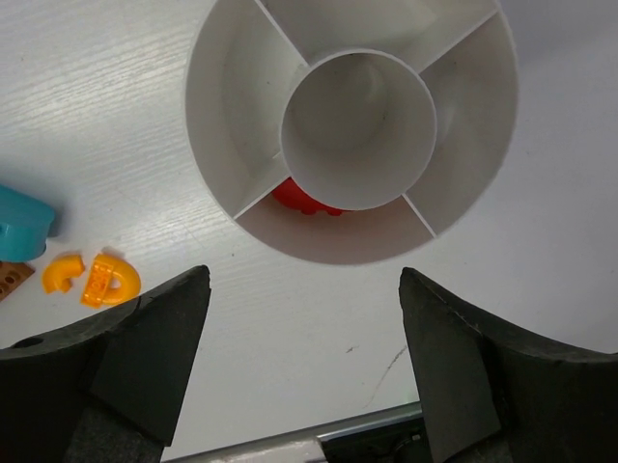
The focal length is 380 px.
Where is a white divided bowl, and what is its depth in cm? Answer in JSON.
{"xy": [377, 101], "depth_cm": 23.1}
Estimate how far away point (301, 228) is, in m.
0.218
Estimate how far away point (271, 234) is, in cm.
20.1
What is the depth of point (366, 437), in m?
0.399
